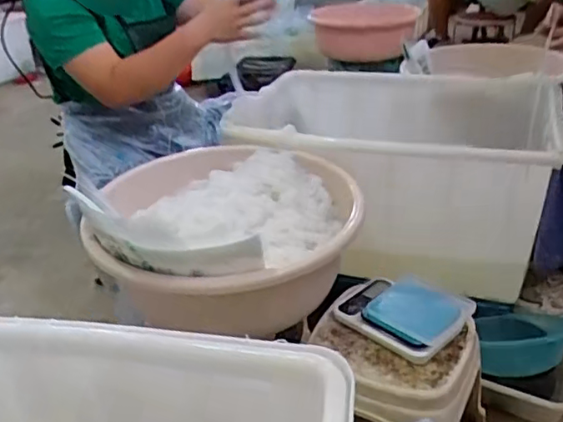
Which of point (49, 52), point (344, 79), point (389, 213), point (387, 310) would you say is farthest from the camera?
point (344, 79)

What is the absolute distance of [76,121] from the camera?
4.069ft

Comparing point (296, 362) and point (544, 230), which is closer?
point (296, 362)

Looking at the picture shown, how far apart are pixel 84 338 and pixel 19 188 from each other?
1.006 meters

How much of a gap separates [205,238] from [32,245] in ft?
2.685

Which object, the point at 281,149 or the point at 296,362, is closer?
the point at 296,362

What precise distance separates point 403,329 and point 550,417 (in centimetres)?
40.6

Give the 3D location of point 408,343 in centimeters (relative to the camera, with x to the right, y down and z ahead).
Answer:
(18.7, 19.5, 85.1)

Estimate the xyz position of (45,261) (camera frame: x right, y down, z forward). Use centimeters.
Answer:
(-62.5, 13.4, 151.9)

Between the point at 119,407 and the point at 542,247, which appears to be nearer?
the point at 119,407

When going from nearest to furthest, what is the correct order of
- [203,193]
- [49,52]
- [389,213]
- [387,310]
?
[387,310] < [203,193] < [389,213] < [49,52]

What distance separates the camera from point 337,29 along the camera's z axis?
229.1cm

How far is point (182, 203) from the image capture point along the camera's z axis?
938 millimetres

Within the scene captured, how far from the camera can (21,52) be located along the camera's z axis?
92.20 inches

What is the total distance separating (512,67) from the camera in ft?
5.067

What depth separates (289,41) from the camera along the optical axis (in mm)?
2739

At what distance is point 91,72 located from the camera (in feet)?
4.216

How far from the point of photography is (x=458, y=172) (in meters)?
1.043

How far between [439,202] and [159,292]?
1.843 feet

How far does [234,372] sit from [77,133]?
2.695 feet

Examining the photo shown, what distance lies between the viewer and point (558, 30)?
1.273 meters

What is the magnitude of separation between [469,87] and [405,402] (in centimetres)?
96.5

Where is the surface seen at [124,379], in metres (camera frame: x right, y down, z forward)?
(-0.174, 0.186, 0.635)
